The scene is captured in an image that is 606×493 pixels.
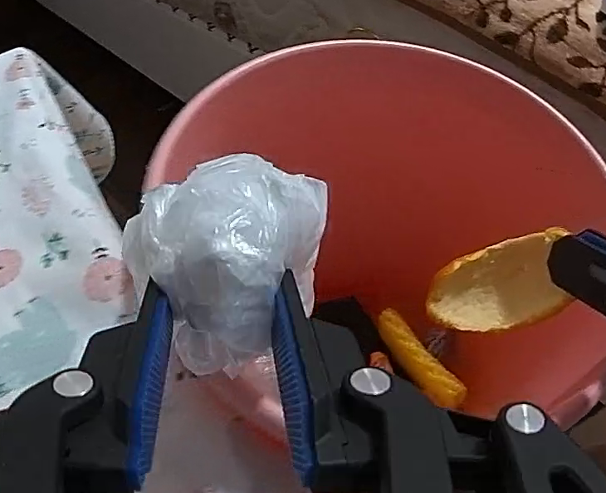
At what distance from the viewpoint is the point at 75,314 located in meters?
0.20

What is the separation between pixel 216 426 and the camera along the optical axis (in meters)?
0.18

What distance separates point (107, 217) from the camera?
0.749 feet

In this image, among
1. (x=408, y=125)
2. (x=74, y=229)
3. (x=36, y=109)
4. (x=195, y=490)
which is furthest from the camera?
(x=408, y=125)

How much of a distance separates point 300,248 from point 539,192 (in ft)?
0.65

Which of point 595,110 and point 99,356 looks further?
point 595,110

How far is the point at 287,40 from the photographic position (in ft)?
1.91

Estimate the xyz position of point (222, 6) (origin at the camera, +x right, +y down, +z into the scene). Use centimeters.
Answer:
(-10.2, -31.5, 61.6)

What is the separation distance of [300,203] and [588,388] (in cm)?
13.2

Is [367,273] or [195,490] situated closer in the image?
[195,490]

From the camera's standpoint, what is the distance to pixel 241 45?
2.113ft

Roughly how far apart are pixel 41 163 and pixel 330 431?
0.728 ft

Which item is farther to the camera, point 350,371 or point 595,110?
point 595,110

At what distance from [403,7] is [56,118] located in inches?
13.60

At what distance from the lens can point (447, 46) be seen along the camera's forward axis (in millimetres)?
449

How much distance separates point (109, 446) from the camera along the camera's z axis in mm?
70

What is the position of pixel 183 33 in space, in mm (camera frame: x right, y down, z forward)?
(-179, -322, 715)

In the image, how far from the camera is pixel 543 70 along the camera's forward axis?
0.38 metres

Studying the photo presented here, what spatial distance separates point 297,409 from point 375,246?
0.926 ft

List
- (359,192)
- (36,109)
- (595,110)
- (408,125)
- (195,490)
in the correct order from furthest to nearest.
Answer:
(595,110) → (359,192) → (408,125) → (36,109) → (195,490)

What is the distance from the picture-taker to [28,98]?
0.26m

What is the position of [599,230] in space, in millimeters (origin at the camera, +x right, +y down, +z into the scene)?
(148, -2, 225)

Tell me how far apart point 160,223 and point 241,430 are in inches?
3.75
